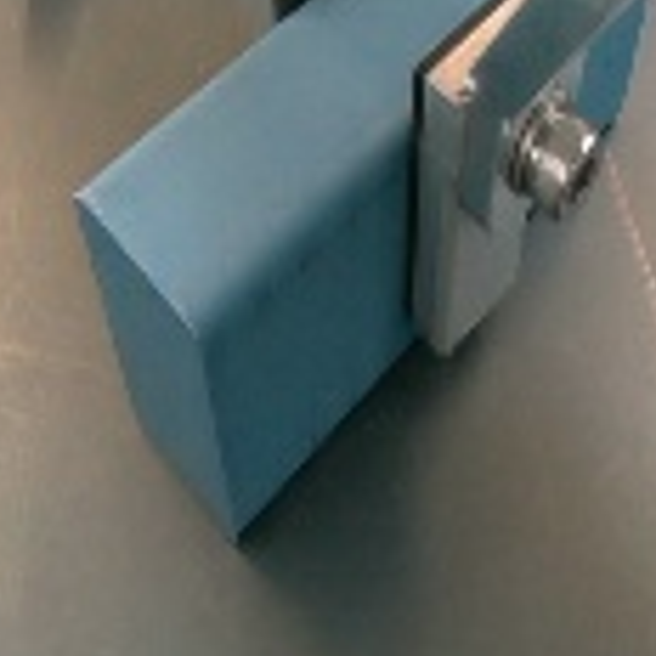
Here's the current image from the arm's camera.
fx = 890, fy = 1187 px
1. Tell me the distance from the viewpoint to the bar at (x=274, y=251).
1) 0.06 meters 2) 0.12 meters
2
2. Camera distance of point (x=42, y=557)?
1) 0.20 meters 2) 0.13 meters
2
3. The bar at (x=274, y=251) is how far from point (x=455, y=155)?
0.03 meters
4. How far does point (x=477, y=630) sit from point (x=398, y=195)?
0.05 meters
5. Say the depth of point (x=477, y=630).
1) 0.13 meters 2) 0.09 meters 3) 0.18 meters
1
6. Give the depth of point (x=528, y=31) relative to the camera.
1) 0.11 meters 2) 0.22 meters 3) 0.06 meters 4) 0.03 meters
1
